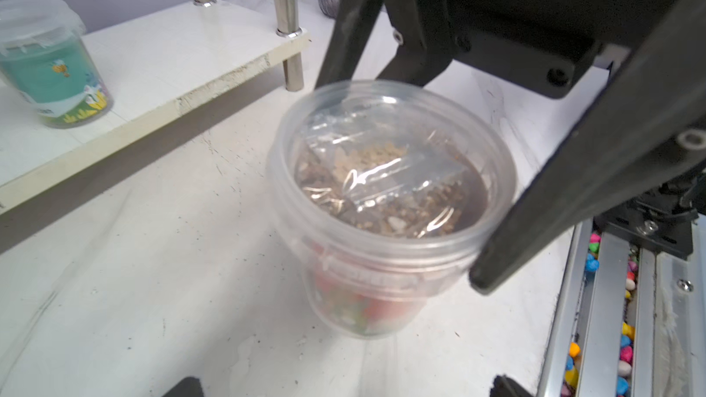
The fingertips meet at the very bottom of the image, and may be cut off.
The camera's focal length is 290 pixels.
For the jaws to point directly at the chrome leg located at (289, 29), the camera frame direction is up.
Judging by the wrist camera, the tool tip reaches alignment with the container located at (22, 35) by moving up.
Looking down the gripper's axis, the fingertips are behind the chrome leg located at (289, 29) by 34cm.
